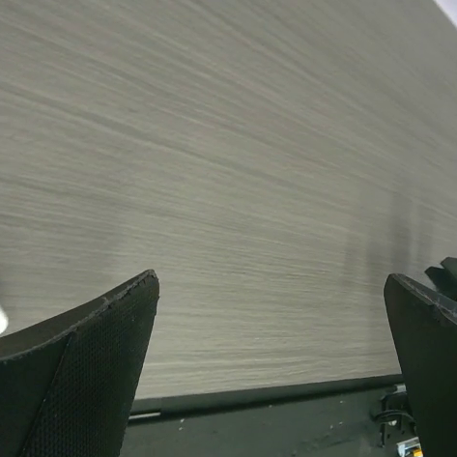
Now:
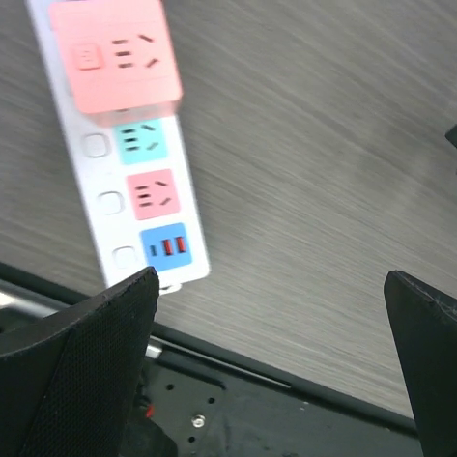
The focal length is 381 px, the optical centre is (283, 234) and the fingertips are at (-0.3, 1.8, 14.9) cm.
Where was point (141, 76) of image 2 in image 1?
out of view
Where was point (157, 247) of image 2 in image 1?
out of view
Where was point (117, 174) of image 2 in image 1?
out of view
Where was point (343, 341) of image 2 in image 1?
[198, 340]
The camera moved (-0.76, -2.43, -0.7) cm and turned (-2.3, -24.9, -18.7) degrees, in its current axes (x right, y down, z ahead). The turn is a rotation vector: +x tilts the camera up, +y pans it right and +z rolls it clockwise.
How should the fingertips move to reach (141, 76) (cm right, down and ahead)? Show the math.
Same point in image 1: out of view, so can't triangulate
Estimated depth ~ 21.6 cm
Right of the camera = (x - centre x) * depth / focal length = (141 - 283) * 21.6 / 381 = -8.1 cm
Down from the camera = (y - centre y) * depth / focal length = (76 - 234) * 21.6 / 381 = -9.0 cm
Offset = (right, down, depth) - fingertips = (-8.1, -9.0, 21.6) - (-0.3, 1.8, 14.9) = (-7.8, -10.8, 6.7) cm
Between the fingers? no
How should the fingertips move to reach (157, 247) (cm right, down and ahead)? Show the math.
Same point in image 1: out of view, so can't triangulate
Estimated depth ~ 28.8 cm
Right of the camera = (x - centre x) * depth / focal length = (157 - 283) * 28.8 / 381 = -9.5 cm
Down from the camera = (y - centre y) * depth / focal length = (247 - 234) * 28.8 / 381 = 1.0 cm
Offset = (right, down, depth) - fingertips = (-9.5, 1.0, 28.8) - (-0.3, 1.8, 14.9) = (-9.2, -0.8, 13.9) cm
Between the fingers? no
